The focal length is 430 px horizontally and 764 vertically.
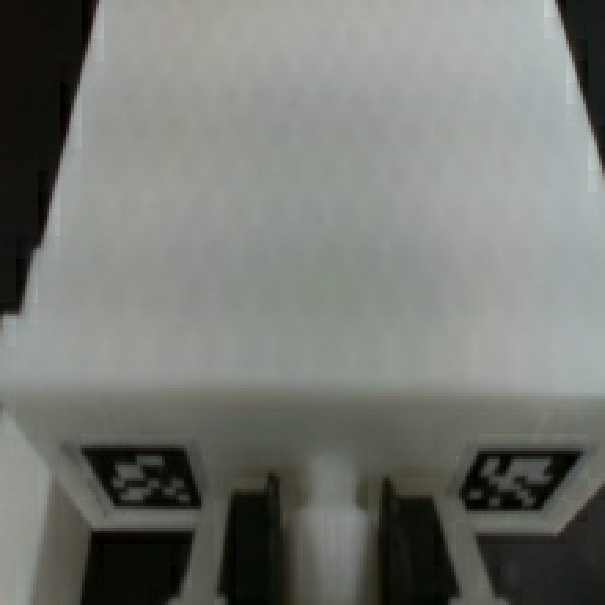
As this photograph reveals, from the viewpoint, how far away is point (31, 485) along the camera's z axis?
12.7 centimetres

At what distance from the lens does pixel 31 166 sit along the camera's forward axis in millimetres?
197

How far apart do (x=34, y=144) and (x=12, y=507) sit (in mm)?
114

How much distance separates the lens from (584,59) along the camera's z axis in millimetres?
217

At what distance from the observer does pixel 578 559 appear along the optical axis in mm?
156

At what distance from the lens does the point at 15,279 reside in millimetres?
181

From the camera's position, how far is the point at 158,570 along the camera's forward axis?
6.10 inches

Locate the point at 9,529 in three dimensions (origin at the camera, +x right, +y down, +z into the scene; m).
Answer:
(-0.081, 0.035, 0.121)

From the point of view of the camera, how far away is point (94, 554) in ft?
0.51

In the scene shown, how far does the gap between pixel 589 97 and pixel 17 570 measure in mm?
256

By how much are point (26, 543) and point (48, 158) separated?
0.11 meters

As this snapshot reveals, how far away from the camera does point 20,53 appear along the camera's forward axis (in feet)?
0.70

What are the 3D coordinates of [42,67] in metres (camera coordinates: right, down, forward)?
(-0.126, -0.064, 0.213)

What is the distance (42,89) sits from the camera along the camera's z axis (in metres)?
0.21

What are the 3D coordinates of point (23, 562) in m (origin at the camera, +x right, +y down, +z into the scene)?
(-0.077, 0.040, 0.121)
